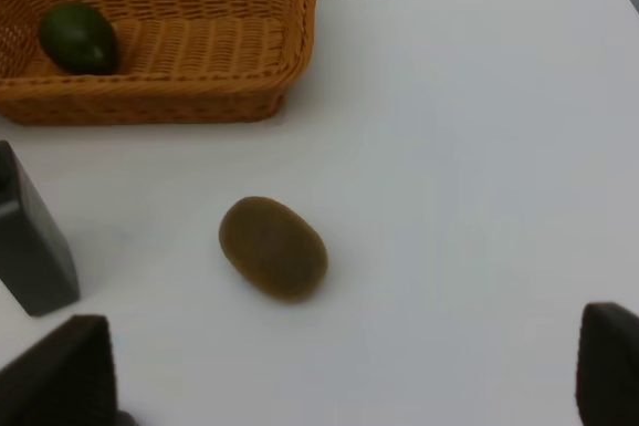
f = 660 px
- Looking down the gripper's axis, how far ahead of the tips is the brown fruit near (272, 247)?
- 27.6cm.
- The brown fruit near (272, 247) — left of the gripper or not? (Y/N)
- Y.
